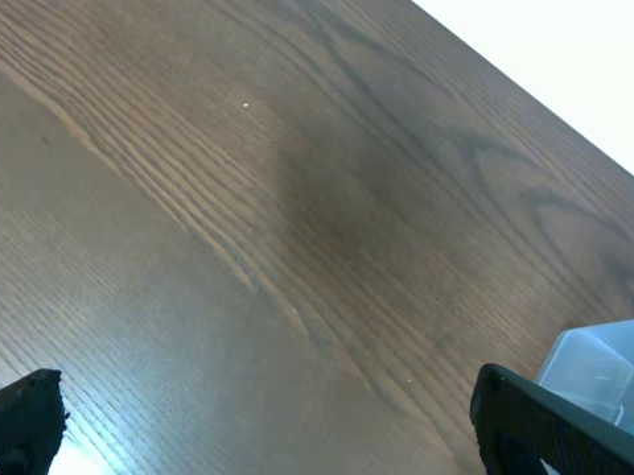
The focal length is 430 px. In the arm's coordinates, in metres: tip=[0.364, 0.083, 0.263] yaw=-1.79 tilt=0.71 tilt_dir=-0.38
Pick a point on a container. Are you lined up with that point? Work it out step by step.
Container: pixel (609, 370)
Spot straight below the gripper: (211, 355)
Offset right in the image ≈ 0.365 m
Offset up in the image ≈ -0.011 m
Image right, in the arm's axes = (cos(yaw), sin(yaw)) = (cos(-1.79), sin(-1.79)) = (-0.217, -0.976)
Image up, in the arm's axes = (-sin(yaw), cos(yaw)) = (0.976, -0.217)
Move = offset right × image right + offset up × image up = 0.365 × (-0.217, -0.976) + (-0.011) × (0.976, -0.217) = (-0.090, -0.354) m
New position = tip + move = (0.364, 0.083) + (-0.090, -0.354) = (0.274, -0.271) m
Distance to move = √((-0.090)² + (-0.354)²) = 0.365 m
Lined up (within 0.02 m)? 0.365 ≥ 0.02, so no
